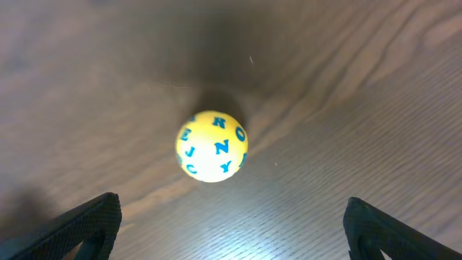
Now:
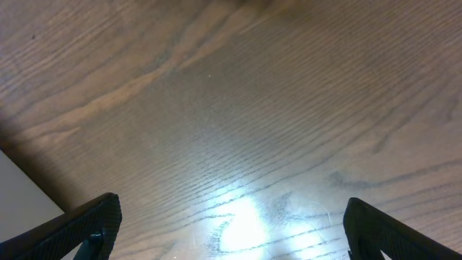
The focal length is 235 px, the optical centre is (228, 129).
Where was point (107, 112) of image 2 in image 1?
[165, 206]
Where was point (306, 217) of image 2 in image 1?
out of view
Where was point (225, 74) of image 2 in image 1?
[292, 162]
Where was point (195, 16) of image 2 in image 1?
[258, 107]
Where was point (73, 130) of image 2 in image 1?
[126, 227]
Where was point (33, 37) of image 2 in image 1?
[96, 133]
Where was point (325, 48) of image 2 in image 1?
[391, 132]
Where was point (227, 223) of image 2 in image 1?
out of view
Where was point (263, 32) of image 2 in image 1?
[327, 119]
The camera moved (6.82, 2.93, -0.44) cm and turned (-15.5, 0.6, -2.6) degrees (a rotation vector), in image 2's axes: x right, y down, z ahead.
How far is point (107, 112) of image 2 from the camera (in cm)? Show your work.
Same point in image 1: (165, 206)
Lens distortion: small
Corrected for the turn = (165, 206) rotated by (15.5, -0.6, 2.6) degrees = (164, 137)
Shift in x = 164 - 107 = 57 px
Pixels from centre = 164 - 228 = -64 px
Depth = (focal length · move right - pixels from centre · move ahead) / shift = (235 · 6.82 - (-64) · (-0.44)) / 57 = (1602.7 - 28.16) / 57 = 1574.54 / 57 = 27.6 cm
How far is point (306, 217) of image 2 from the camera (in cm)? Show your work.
Same point in image 1: out of view, so can't triangulate
Estimated depth ≈ 27.4 cm
